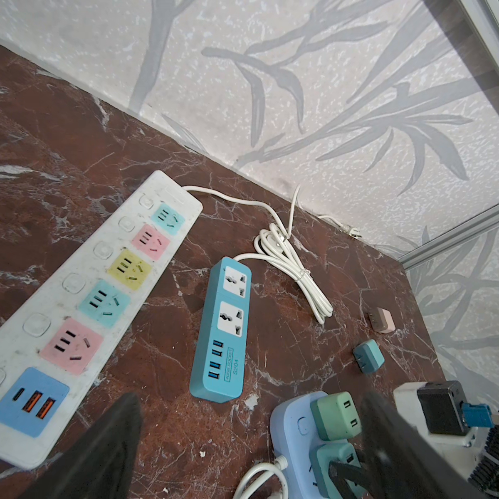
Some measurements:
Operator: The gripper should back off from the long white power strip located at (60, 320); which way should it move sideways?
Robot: right
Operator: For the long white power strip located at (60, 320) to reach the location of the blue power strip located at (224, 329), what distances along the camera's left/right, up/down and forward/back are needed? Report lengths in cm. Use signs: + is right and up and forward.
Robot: (+13.0, -3.1, +9.1)
